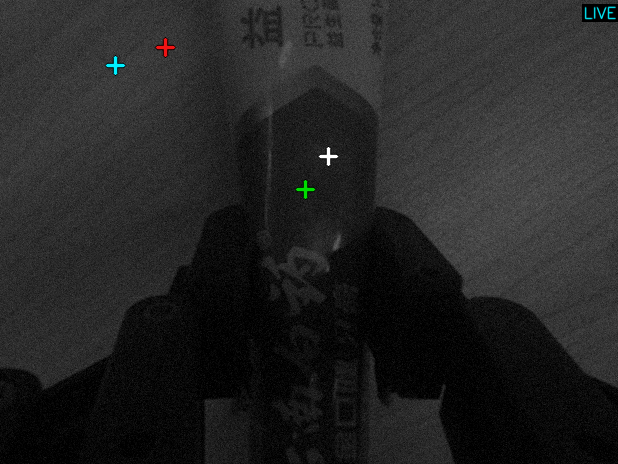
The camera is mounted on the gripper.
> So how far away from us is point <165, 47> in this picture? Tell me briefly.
About 10.3 cm.
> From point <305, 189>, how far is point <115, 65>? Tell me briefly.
About 6.1 cm apart.
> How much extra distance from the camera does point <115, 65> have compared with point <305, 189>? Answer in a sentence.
It's 2.2 cm deeper.
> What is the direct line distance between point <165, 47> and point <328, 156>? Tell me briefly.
Around 5.4 cm, point to point.
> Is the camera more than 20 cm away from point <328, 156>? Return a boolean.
False
